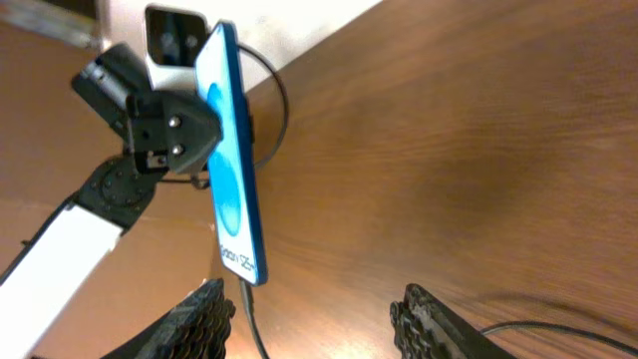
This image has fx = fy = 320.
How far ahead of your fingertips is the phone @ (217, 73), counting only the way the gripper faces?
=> 13.3 cm
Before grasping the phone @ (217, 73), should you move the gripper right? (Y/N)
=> N
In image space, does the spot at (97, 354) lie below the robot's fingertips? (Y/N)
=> Y
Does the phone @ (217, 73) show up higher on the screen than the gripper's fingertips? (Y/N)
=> Y
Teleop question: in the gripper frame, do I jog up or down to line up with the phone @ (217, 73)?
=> up
